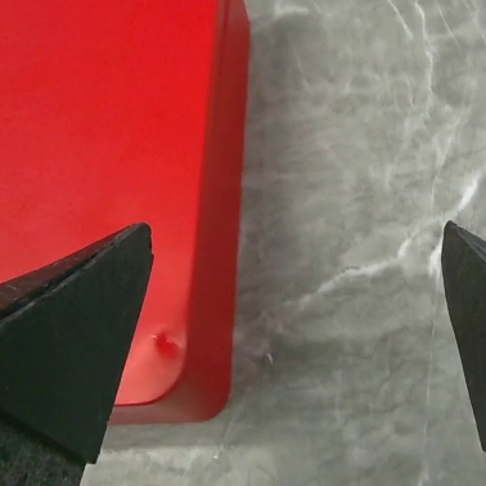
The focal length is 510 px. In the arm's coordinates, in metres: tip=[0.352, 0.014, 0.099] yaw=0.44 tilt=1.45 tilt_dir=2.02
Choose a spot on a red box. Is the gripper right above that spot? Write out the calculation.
Red box: pixel (67, 59)
Going straight down, the gripper lands at: (318, 329)
Gap right in the picture ≈ -0.108 m
Gap up in the picture ≈ 0.102 m
Picture right, in the arm's axes = (cos(yaw), sin(yaw)) = (cos(0.44), sin(0.44)) = (0.905, 0.426)
Picture up, in the arm's axes = (-sin(yaw), cos(yaw)) = (-0.426, 0.905)
Move = gap right × picture right + gap up × picture up = -0.108 × (0.905, 0.426) + 0.102 × (-0.426, 0.905) = (-0.141, 0.046) m
New position = tip + move = (0.352, 0.014) + (-0.141, 0.046) = (0.211, 0.060) m
Length of the move = √((-0.141)² + 0.046²) = 0.148 m
Lined up (within 0.02 m)? 0.148 ≥ 0.02, so no
